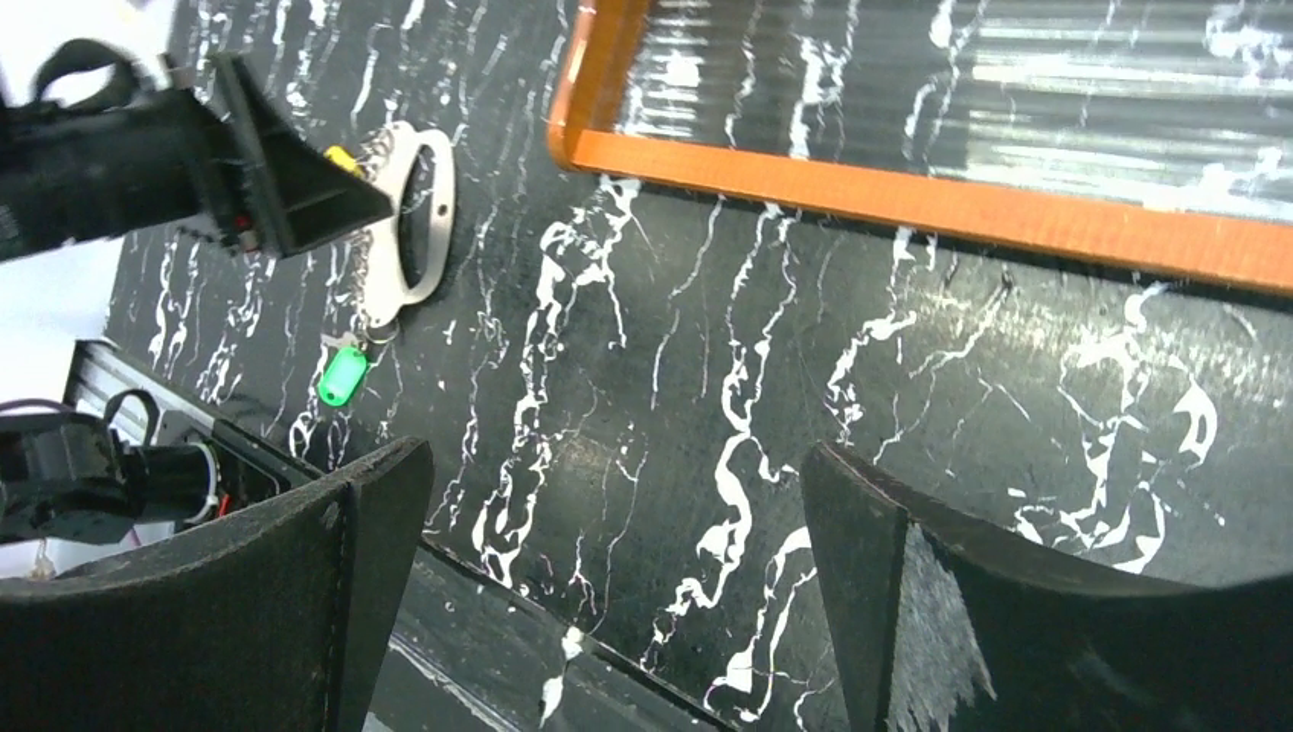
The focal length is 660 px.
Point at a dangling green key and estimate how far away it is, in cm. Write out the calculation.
Position in the image: (348, 366)
Edges: (337, 407), (349, 334)
Span in pixels = √((349 - 337)² + (407 - 334)²) = 74 px
True span ≈ 5.3 cm
Distance from the camera = focal length · true span / span in pixels = 660 · 5.3 / 74 = 47.3 cm
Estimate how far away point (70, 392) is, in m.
0.712
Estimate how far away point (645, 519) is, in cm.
34.7
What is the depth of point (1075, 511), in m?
0.253
